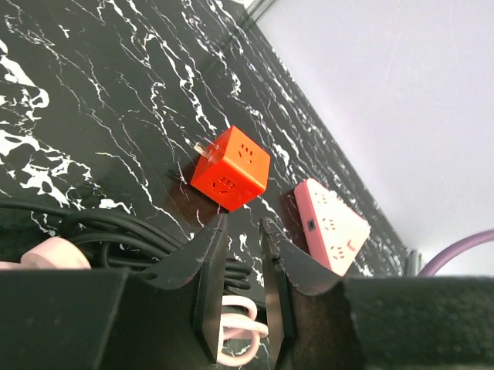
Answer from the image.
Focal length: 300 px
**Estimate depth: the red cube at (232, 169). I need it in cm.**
29.8 centimetres

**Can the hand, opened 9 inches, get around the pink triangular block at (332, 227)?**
yes

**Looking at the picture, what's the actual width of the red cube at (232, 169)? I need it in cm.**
8.8 centimetres

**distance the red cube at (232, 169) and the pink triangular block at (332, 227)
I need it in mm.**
204 millimetres

